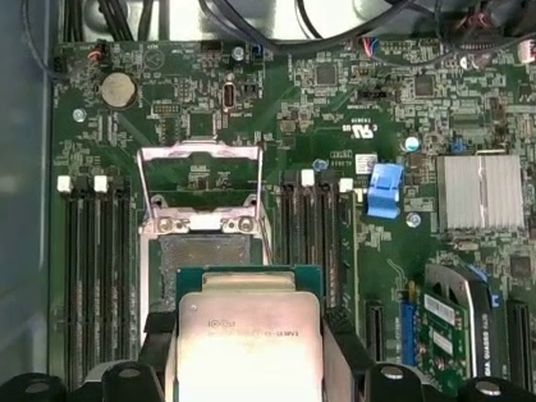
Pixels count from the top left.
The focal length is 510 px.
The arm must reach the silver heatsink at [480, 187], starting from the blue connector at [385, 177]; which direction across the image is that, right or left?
right
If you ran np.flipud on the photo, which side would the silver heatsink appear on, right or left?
right
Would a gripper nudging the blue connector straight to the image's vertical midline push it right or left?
left
